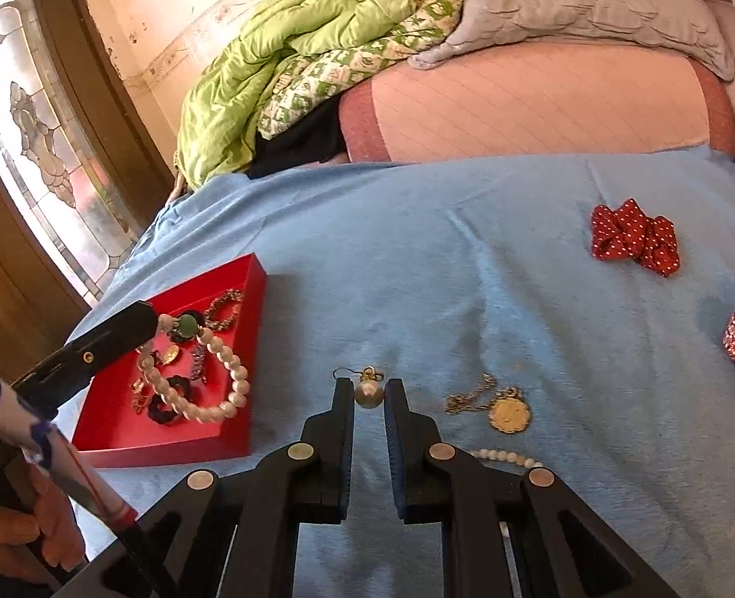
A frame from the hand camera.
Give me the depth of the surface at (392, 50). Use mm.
448 mm

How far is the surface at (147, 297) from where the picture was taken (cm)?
45.3 cm

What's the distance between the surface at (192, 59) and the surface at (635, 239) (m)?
1.258 m

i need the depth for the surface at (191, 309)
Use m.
0.384 m

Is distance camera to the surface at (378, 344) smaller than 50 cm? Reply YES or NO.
YES

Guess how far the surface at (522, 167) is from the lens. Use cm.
39.5 cm

